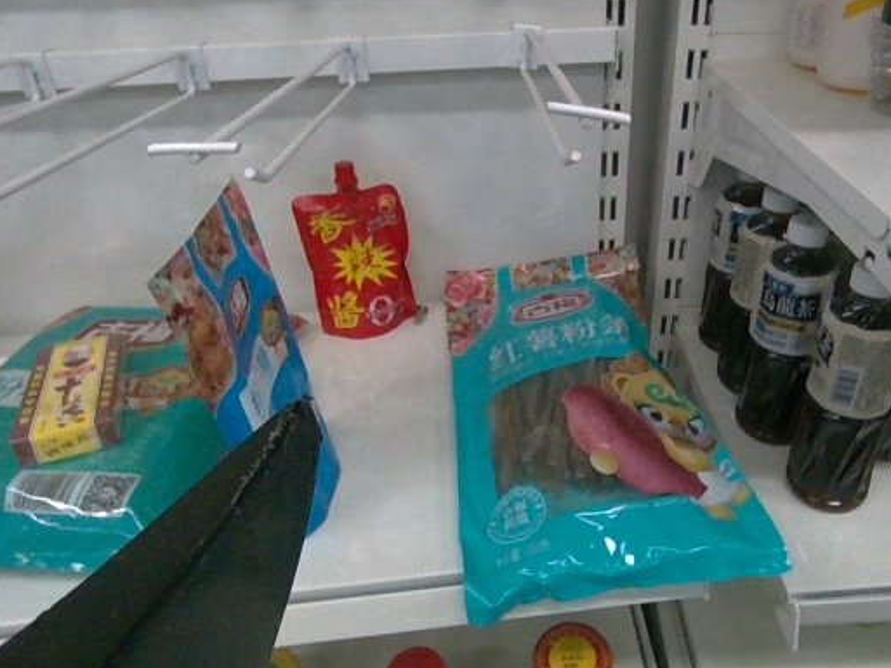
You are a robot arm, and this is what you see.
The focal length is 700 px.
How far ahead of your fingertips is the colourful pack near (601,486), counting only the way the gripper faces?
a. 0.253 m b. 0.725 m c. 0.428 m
a. 0.253 m
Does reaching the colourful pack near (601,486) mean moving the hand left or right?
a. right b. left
a. right
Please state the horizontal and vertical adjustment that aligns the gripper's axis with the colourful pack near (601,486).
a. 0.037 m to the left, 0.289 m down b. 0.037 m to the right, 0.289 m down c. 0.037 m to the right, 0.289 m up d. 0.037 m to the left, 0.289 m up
b. 0.037 m to the right, 0.289 m down
